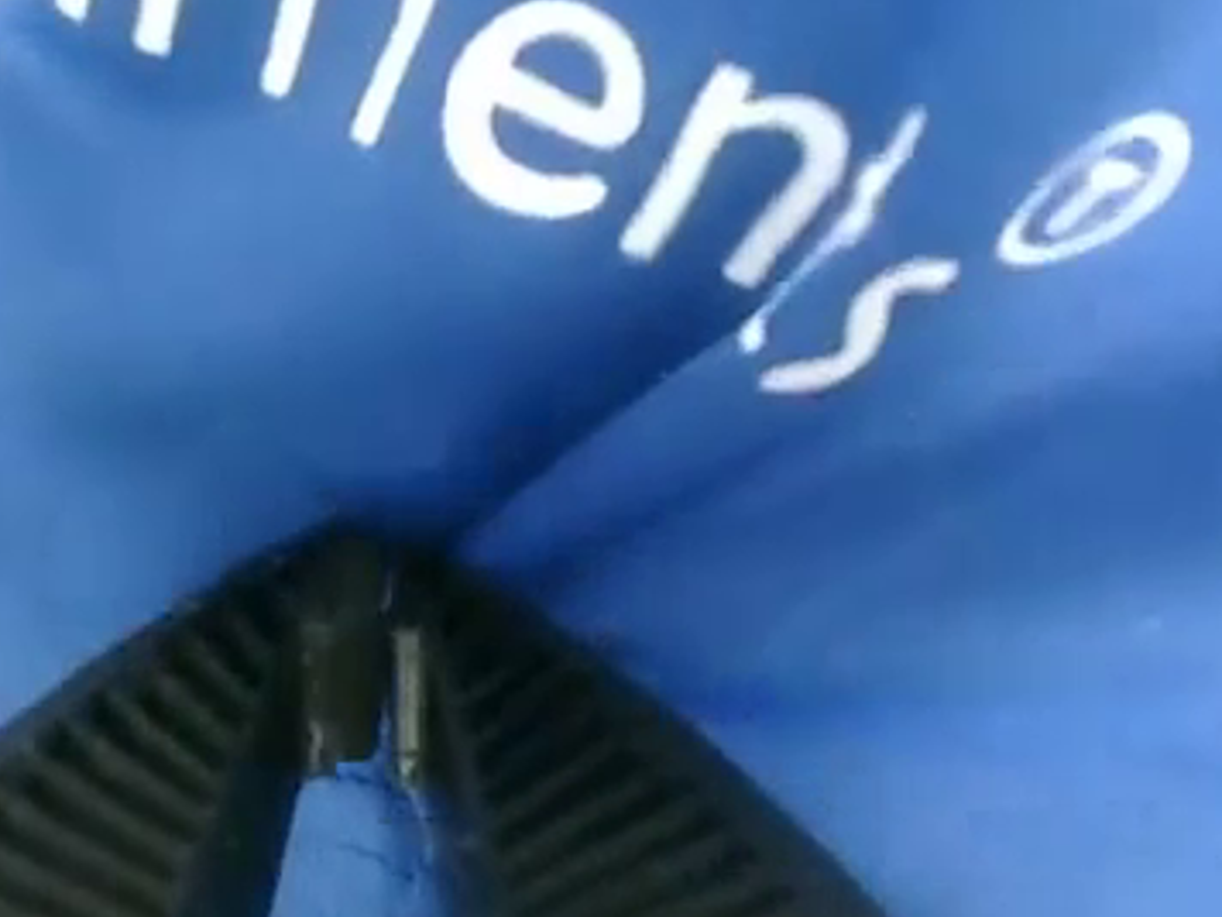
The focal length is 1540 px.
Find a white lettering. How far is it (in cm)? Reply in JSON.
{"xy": [489, 84], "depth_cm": 13.1}
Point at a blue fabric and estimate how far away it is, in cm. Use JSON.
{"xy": [883, 183], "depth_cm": 13.4}
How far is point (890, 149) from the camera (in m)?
0.13
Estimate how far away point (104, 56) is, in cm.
13.1
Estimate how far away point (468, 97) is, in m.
0.13
